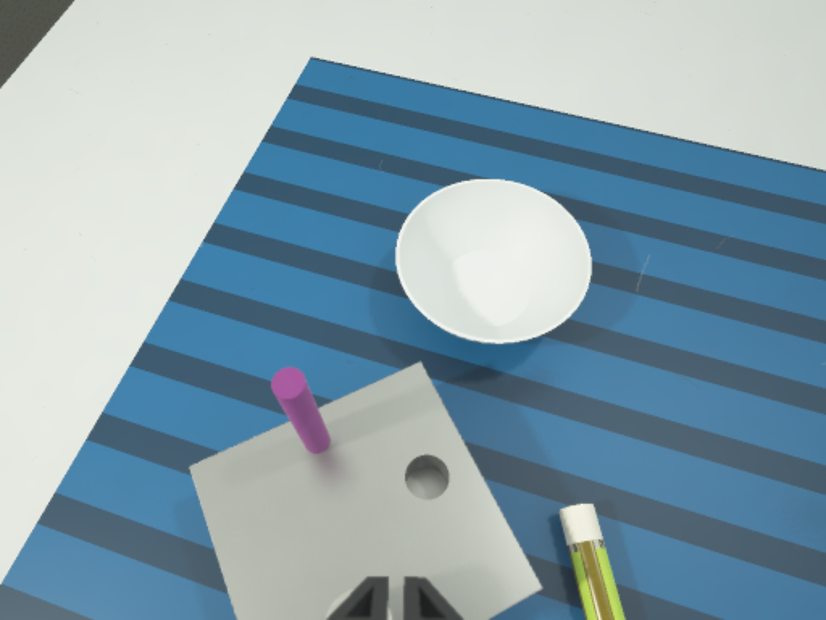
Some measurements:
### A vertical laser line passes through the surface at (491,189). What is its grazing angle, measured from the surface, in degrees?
roughly 26°

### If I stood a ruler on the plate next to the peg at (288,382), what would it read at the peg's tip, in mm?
roughly 60 millimetres

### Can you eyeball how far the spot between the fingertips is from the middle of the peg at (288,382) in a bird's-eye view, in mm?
roughly 67 millimetres

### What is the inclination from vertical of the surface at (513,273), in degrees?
roughly 89°

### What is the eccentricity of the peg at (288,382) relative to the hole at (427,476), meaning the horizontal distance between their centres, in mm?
roughly 44 millimetres

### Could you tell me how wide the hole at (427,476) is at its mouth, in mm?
roughly 17 millimetres

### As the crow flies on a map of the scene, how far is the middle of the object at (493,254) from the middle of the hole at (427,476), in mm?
roughly 107 millimetres

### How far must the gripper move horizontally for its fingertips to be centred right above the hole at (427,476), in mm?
roughly 45 millimetres

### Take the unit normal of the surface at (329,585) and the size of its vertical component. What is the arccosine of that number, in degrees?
roughly 0°

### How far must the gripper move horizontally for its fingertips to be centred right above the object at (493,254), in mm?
roughly 151 millimetres

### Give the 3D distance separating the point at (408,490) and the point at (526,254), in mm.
roughly 134 millimetres

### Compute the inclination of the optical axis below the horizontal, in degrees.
roughly 62°

